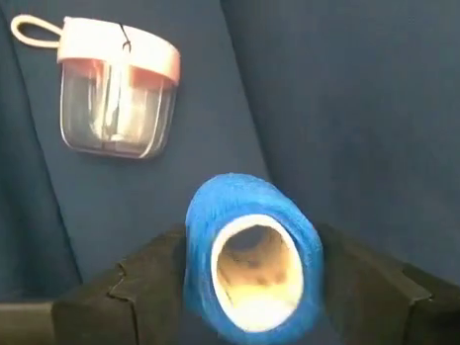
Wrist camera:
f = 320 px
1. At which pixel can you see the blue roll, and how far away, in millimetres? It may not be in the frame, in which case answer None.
(x=253, y=259), 113 mm
